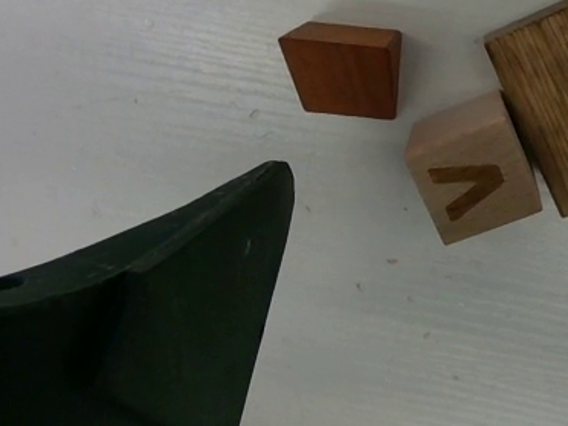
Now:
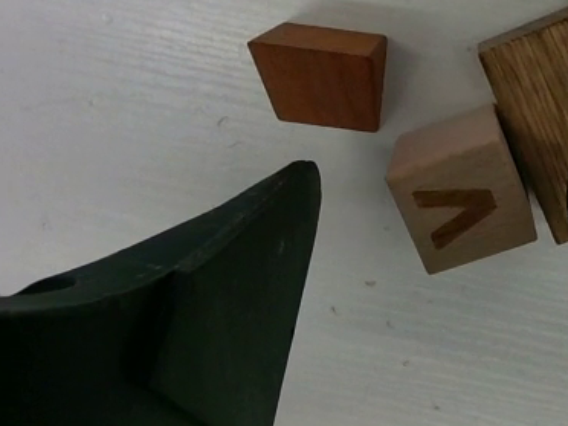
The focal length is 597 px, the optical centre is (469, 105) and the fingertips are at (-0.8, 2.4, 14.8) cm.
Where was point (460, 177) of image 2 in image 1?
[470, 155]
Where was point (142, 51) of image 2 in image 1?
[181, 51]
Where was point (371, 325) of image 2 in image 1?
[394, 301]
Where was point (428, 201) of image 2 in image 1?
[442, 177]
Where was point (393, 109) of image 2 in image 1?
[408, 97]
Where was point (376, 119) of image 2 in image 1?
[393, 107]
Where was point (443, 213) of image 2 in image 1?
[456, 187]
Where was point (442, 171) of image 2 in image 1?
[454, 150]
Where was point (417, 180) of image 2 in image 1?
[432, 159]
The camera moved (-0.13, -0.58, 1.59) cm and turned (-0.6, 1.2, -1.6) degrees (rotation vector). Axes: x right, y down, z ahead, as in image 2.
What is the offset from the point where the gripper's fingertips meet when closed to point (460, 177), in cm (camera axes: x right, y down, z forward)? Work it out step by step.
Match in image 1: (470, 155)
Lens distortion: small
Without the rotation = (470, 155) rotated by (0.6, -1.2, 1.6) degrees = (456, 149)
Disparity in y = 149 - 177 = -28 px
Pixels from centre = 149 - 105 = 44 px
Depth = (focal length * move down - pixels from centre * move ahead) / disparity = (597 * (-0.58) - 44 * 1.59) / (-28) = (-346.26 - 69.96) / (-28) = -416.22 / (-28) = 14.9 cm
Right of the camera = (x - centre x) * depth / focal length = (460 - 469) * 14.9 / 597 = -0.2 cm
Down from the camera = (y - centre y) * depth / focal length = (177 - 105) * 14.9 / 597 = 1.8 cm
Offset = (right, down, depth) - fingertips = (-0.2, 1.8, 14.9) - (-0.8, 2.4, 14.8) = (0.6, -0.6, 0.1) cm
Would closing now pinch that exact spot? maybe
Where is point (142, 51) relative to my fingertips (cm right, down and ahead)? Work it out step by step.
Match in image 1: (181, 51)
Lens distortion: small
Without the rotation = (181, 51) rotated by (0.6, -1.2, 1.6) degrees = (167, 36)
Disparity in x = 167 - 142 = 25 px
Pixels from centre = 167 - 469 = -302 px
Depth = (focal length * move right - pixels from centre * move ahead) / disparity = (597 * (-0.13) - (-302) * 1.59) / 25 = (-77.61 - (-480.18)) / 25 = 402.57 / 25 = 16.1 cm
Right of the camera = (x - centre x) * depth / focal length = (142 - 469) * 16.1 / 597 = -8.8 cm
Down from the camera = (y - centre y) * depth / focal length = (51 - 105) * 16.1 / 597 = -1.5 cm
Offset = (right, down, depth) - fingertips = (-8.8, -1.5, 16.1) - (-0.8, 2.4, 14.8) = (-8.0, -3.9, 1.3) cm
Would closing now pinch that exact spot? no
